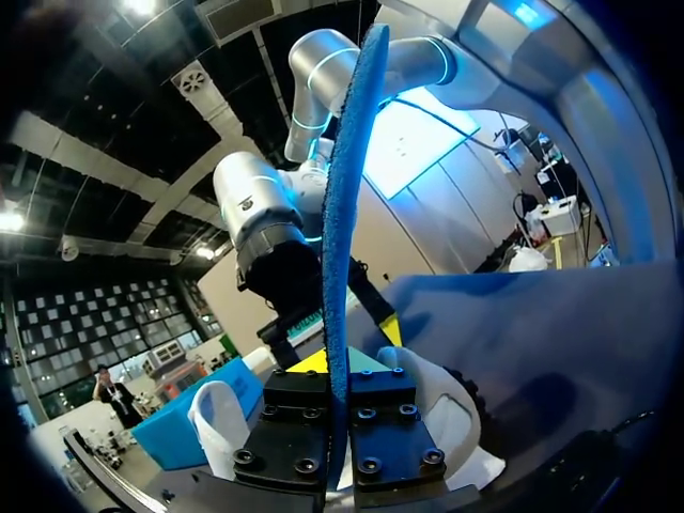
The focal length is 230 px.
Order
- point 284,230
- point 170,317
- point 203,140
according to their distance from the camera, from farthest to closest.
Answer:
1. point 170,317
2. point 203,140
3. point 284,230

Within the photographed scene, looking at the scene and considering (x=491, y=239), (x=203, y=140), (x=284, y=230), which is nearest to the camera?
(x=284, y=230)

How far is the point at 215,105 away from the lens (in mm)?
4012

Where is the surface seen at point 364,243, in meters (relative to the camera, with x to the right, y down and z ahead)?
(0.229, -0.175, 2.097)

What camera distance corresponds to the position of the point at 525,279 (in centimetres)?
25.5

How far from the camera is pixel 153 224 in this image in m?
5.287

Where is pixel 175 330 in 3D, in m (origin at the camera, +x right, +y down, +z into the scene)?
(-5.706, 2.390, 6.051)

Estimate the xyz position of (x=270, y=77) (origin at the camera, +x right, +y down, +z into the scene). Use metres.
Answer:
(-1.685, -4.477, 3.931)

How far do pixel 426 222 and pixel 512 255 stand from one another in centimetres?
98.7

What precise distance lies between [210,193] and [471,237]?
7.215 meters

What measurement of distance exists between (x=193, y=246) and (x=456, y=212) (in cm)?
784.9

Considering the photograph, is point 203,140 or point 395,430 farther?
point 203,140

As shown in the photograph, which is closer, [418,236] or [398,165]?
[398,165]

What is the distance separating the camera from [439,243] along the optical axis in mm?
2071

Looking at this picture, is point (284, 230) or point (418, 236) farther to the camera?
point (418, 236)

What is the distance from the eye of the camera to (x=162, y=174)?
451.6cm

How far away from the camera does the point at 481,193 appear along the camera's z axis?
204.9 centimetres

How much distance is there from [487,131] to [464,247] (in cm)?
151.5

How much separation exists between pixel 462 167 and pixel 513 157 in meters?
0.720

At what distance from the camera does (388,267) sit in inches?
81.96

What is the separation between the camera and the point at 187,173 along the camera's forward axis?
5027 mm

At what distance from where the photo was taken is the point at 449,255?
2066 millimetres

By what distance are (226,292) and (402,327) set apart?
8.083 ft
